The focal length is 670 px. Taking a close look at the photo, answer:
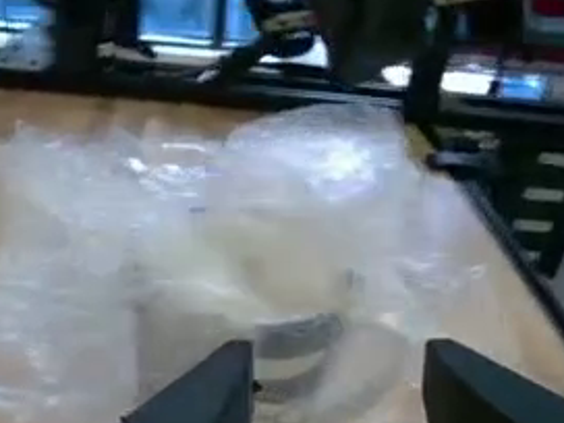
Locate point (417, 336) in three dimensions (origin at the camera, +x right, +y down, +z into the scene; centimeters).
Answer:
(8.6, 8.0, 42.1)

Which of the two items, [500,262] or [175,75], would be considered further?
[175,75]

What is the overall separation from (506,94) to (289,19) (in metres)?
0.41

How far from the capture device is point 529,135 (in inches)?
30.72

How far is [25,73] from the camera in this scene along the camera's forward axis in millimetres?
717

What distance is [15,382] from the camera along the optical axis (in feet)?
1.12

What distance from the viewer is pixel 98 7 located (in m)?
0.69

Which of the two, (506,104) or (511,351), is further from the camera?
(506,104)

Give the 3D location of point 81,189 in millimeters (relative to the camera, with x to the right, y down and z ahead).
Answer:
(-160, -17, 538)

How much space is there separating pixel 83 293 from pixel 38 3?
41.5cm

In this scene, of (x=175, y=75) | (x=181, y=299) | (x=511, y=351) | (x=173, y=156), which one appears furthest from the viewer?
(x=175, y=75)

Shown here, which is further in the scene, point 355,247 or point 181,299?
point 355,247

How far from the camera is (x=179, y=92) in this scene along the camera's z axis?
737 mm

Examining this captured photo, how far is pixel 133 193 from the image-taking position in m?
0.55

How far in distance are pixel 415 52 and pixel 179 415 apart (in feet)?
1.34

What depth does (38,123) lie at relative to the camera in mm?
650

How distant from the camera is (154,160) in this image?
60.2cm

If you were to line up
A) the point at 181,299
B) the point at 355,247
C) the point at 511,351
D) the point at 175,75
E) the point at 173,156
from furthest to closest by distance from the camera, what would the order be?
the point at 175,75 > the point at 173,156 > the point at 355,247 > the point at 511,351 > the point at 181,299

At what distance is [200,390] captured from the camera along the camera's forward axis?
86mm

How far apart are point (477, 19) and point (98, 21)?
0.41 m

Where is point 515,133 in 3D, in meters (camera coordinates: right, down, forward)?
(0.266, -0.087, 0.777)

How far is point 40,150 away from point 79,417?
1.084 feet

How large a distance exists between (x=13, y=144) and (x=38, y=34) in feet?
0.81
